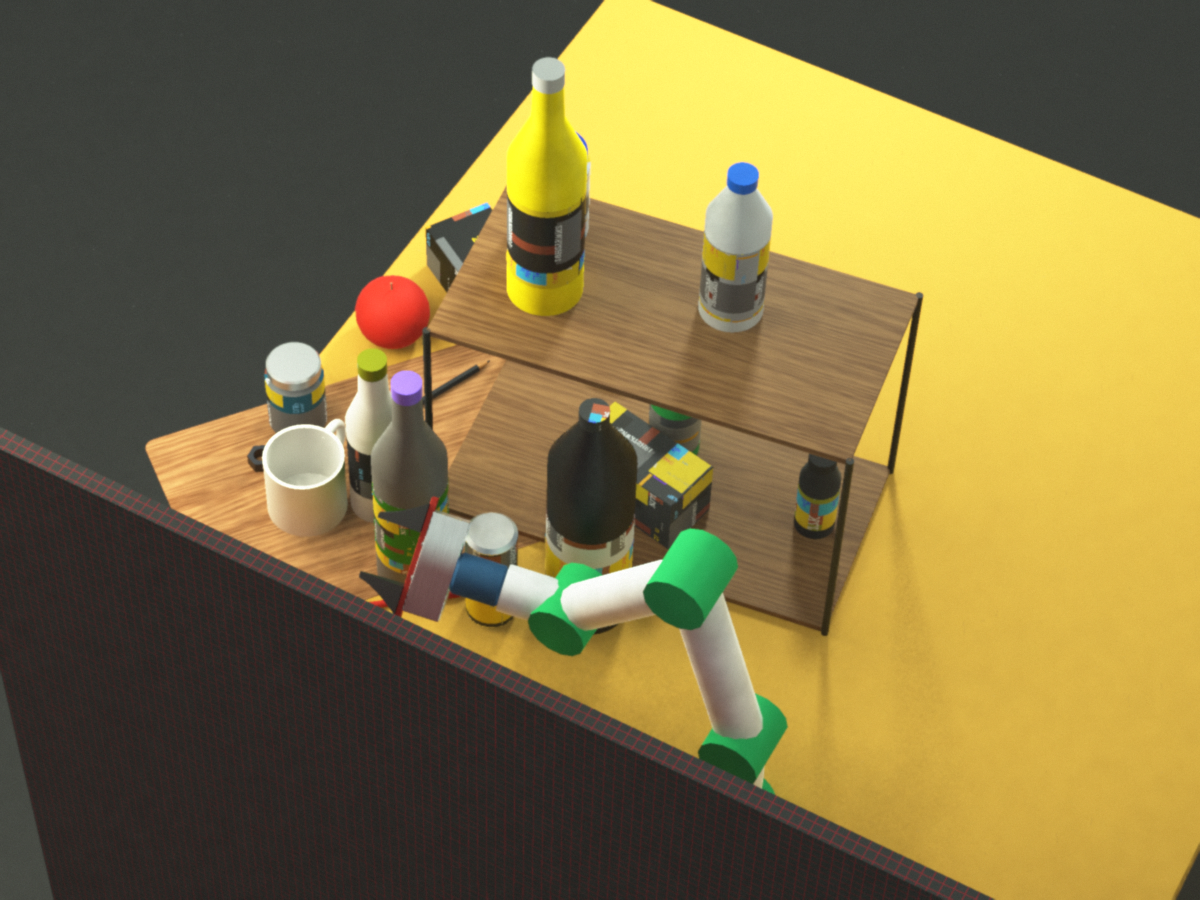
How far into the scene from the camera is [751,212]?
9.305ft

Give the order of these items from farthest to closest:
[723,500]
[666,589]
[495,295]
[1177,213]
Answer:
[1177,213]
[723,500]
[495,295]
[666,589]

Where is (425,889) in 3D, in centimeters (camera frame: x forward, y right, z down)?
(278.9, -16.2, 40.9)

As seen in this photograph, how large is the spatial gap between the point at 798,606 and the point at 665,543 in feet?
0.507

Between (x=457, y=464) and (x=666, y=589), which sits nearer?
(x=666, y=589)

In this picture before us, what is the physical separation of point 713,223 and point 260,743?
64.9 cm

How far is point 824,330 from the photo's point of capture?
2.955 m

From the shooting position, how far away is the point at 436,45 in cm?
459.3

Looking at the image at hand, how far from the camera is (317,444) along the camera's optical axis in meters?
3.143

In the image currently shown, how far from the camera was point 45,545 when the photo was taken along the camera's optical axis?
2.682 meters

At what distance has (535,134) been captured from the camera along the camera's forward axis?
279.0 cm

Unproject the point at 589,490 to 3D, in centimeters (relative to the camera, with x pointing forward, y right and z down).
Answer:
(288.4, -1.0, 3.9)

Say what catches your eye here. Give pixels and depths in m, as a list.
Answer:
- jar (295, 387): 3.144 m

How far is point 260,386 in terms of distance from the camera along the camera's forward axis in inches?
164.00

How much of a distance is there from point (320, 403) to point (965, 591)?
27.86 inches

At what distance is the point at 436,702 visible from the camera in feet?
8.293

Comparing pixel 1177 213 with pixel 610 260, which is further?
pixel 1177 213

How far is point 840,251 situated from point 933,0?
1385 mm
